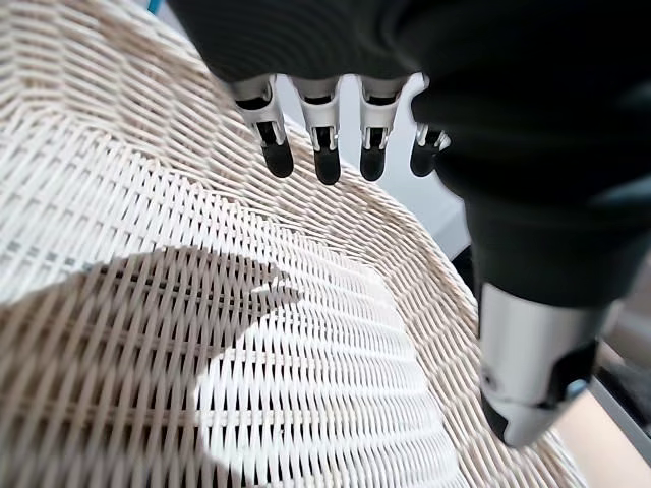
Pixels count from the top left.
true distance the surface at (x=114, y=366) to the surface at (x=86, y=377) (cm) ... 0.9
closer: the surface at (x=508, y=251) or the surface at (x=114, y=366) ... surface at (x=508, y=251)
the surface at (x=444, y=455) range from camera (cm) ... 20.3
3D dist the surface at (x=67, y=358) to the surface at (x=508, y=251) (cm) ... 12.7
